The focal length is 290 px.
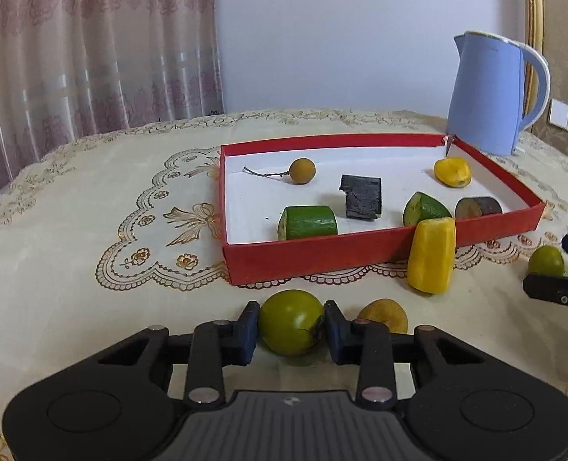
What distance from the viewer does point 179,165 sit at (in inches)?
14.62

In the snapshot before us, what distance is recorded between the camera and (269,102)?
1.23m

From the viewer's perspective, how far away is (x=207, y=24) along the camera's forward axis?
1.04 m

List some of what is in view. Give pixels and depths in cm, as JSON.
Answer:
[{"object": "green round fruit", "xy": [291, 321], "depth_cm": 12.8}, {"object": "round desk", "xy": [77, 220], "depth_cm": 26.6}, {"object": "stem", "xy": [267, 175], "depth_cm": 31.6}, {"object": "curtain", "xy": [77, 55], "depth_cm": 61.0}, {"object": "shallow red tray", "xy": [313, 252], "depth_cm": 18.3}, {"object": "blue kettle", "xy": [487, 94], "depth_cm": 39.5}]

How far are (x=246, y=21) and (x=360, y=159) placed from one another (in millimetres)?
1089

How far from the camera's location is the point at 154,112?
0.95 meters

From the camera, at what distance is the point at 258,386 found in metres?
0.13

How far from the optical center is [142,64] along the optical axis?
0.82 metres

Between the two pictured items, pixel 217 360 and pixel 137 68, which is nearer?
pixel 217 360

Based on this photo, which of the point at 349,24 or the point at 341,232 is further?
the point at 349,24

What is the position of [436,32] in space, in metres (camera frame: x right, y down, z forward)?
(0.593, -0.788, 0.853)

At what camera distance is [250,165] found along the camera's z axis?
1.090 ft

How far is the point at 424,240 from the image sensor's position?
0.567 feet

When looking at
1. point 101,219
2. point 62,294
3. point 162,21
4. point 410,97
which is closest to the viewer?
point 62,294

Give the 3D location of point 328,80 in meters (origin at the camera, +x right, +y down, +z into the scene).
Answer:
(0.184, -0.631, 1.115)

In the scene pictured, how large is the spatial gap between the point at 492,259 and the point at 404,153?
0.661 feet

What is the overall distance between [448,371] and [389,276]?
137 millimetres

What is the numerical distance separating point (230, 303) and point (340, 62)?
3.855ft
